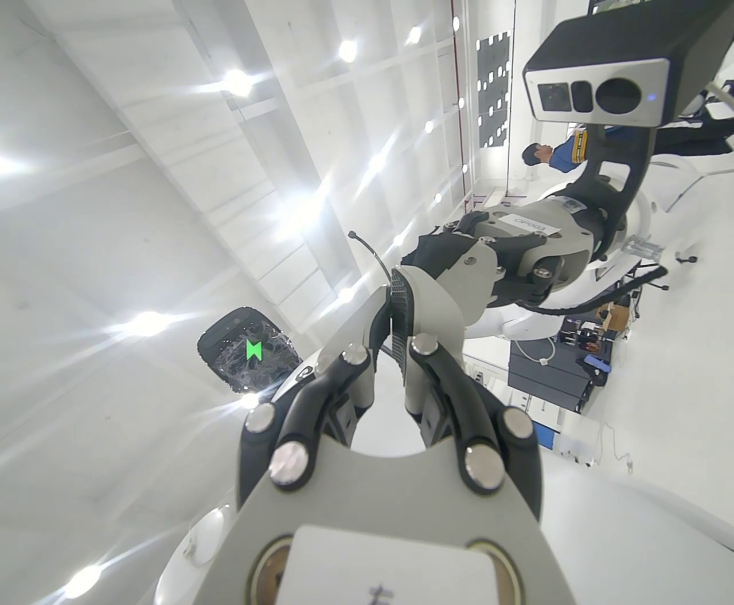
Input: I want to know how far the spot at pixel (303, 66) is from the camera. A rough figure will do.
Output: roughly 424 cm
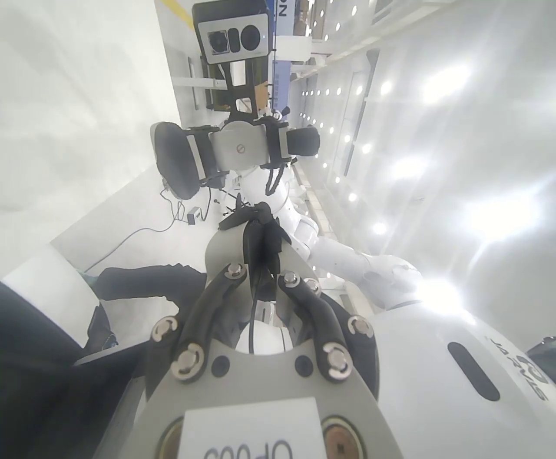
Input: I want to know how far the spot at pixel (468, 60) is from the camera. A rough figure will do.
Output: roughly 339 cm
